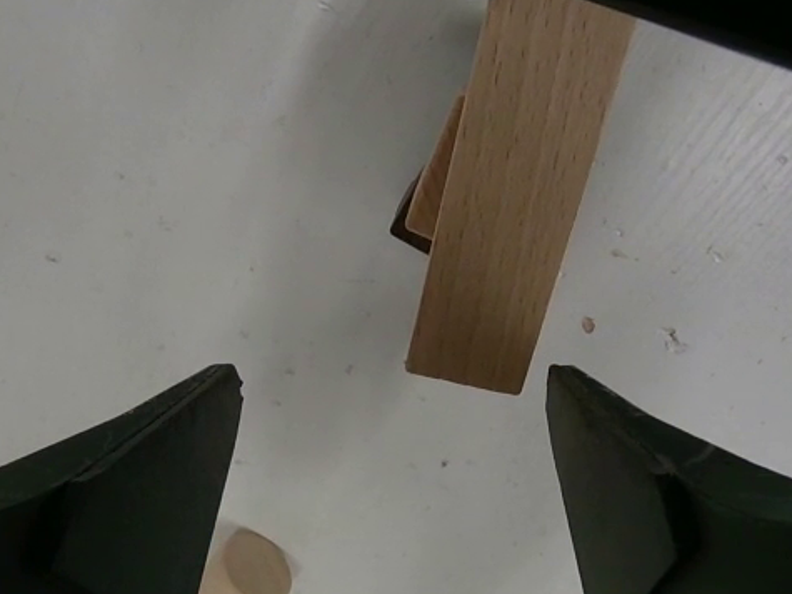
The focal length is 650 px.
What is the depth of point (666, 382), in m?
0.211
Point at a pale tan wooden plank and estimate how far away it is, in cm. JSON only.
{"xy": [551, 52], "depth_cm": 10.9}
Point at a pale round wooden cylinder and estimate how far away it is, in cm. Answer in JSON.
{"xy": [247, 581], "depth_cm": 22.8}
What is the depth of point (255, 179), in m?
0.195
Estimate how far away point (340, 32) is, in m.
0.177
